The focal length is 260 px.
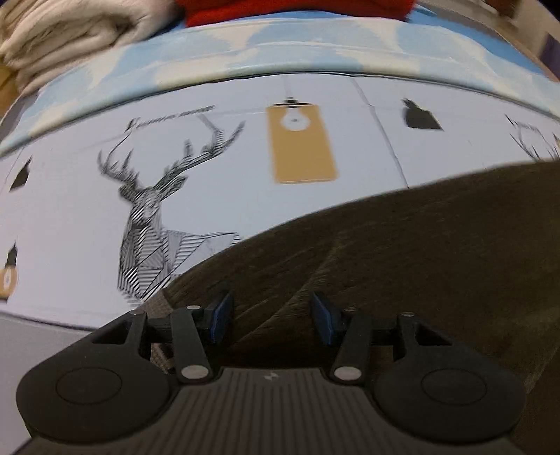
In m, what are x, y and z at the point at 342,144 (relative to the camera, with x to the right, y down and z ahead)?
(0.064, -0.084, 0.227)

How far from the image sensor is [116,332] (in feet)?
0.251

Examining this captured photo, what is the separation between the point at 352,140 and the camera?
22.9 centimetres

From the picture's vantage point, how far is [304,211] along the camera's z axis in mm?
195

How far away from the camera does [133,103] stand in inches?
12.03

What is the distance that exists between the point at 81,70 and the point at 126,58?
0.587 ft

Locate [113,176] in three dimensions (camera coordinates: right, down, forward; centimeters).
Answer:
(-17.1, -6.1, 23.5)

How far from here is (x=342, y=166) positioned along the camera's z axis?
21.5 cm

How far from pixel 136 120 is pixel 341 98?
25.9 centimetres

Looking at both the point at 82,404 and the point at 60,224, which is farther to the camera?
the point at 60,224

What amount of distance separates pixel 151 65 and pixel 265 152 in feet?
1.135

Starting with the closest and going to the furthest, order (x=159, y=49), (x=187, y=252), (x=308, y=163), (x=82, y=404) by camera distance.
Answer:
(x=82, y=404), (x=187, y=252), (x=308, y=163), (x=159, y=49)

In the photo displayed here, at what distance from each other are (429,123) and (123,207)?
1.111 feet

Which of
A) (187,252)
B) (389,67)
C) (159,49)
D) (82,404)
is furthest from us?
(159,49)

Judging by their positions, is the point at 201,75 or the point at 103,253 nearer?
the point at 103,253

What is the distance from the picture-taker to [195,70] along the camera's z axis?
32.3 centimetres

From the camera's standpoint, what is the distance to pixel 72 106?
13.50 inches

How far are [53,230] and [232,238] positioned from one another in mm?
213

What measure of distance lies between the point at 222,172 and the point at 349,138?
0.124 meters

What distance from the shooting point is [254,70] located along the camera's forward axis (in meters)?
0.308

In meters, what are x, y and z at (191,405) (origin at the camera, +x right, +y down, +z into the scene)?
(-0.018, 0.039, 0.047)

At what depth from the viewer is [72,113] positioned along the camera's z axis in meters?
0.325

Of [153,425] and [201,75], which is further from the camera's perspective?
[201,75]
